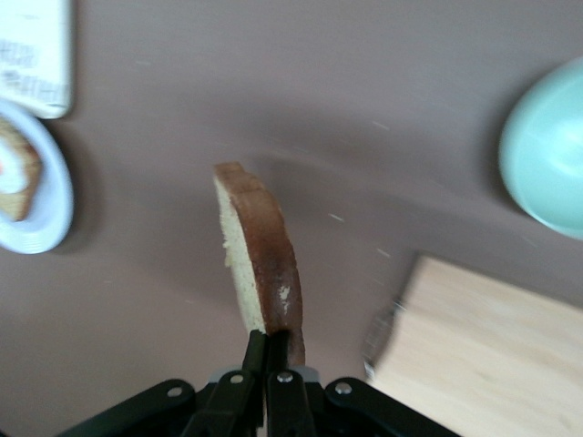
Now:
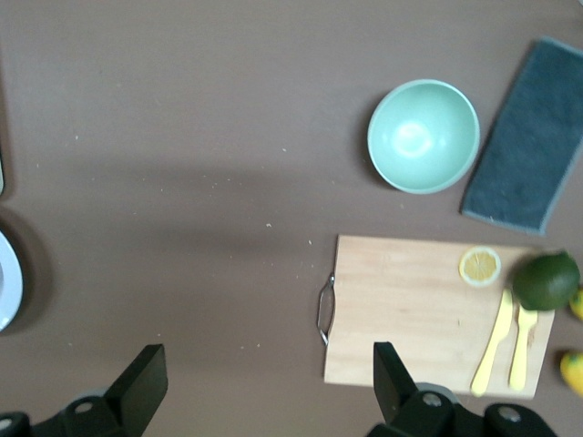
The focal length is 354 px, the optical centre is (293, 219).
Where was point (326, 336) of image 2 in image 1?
[371, 367]
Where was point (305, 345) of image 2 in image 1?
[344, 369]
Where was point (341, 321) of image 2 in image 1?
[396, 360]
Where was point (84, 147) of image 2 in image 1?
[150, 76]
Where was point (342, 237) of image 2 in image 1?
[427, 258]
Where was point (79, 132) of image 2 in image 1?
[149, 57]
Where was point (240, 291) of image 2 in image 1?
hidden
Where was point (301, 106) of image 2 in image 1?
[419, 67]
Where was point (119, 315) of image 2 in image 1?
[156, 268]
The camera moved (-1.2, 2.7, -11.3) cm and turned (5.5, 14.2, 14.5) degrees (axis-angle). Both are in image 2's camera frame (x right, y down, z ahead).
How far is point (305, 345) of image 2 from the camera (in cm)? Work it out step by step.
In image 1: (344, 369)
Lens distortion: small
Without the rotation = (344, 369) rotated by (-5.5, -14.2, -14.5) degrees = (298, 400)
Disparity in y = 400 − 345 = 55 px
Pixels from centre = 400 − 219 = 181 px
Depth = (focal length × move down − pixels from centre × move ahead) / disparity = (354 × 2.7 − 181 × (-11.3)) / 55 = (955.8 − (-2045.3)) / 55 = 3001.1 / 55 = 54.6 cm
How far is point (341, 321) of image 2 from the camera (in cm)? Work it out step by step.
In image 1: (396, 360)
Lens distortion: small
Without the rotation = (396, 360) rotated by (-5.5, -14.2, -14.5) degrees = (344, 373)
Disparity in y = 373 − 321 = 52 px
Pixels from centre = 373 − 219 = 154 px
Depth = (focal length × move down − pixels from centre × move ahead) / disparity = (354 × 2.7 − 154 × (-11.3)) / 52 = (955.8 − (-1740.2)) / 52 = 2696 / 52 = 51.8 cm
